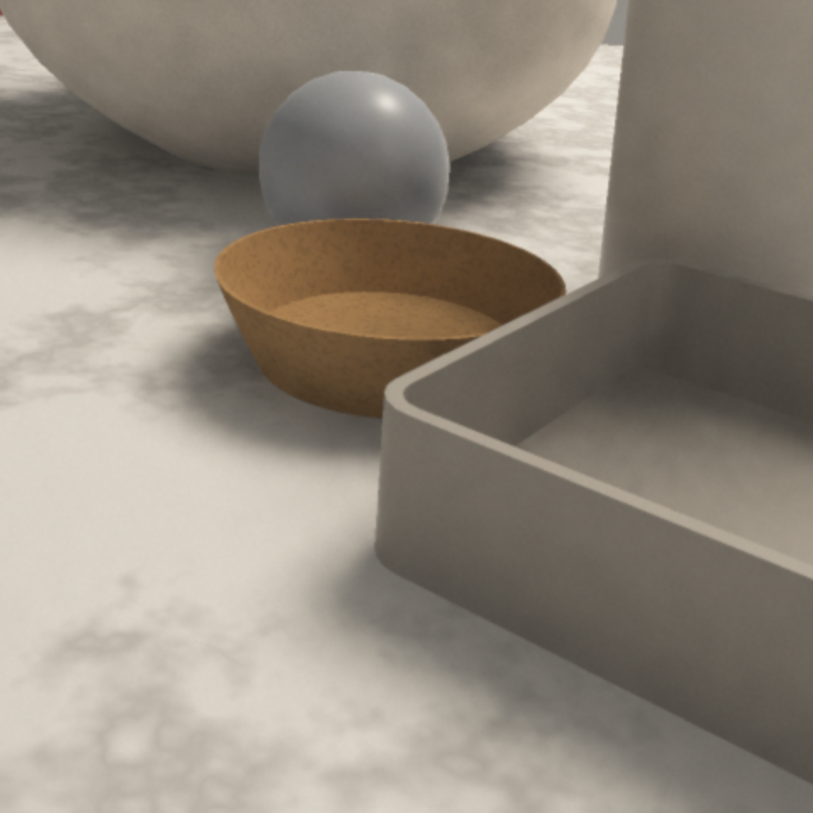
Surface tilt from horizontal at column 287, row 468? about 0°
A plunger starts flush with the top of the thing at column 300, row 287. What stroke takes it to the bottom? about 1.8 centimetres
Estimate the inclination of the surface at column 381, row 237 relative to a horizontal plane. about 68°
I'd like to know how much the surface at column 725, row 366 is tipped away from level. about 90°
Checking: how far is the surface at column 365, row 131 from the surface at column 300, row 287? about 4.7 centimetres
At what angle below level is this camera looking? about 27°
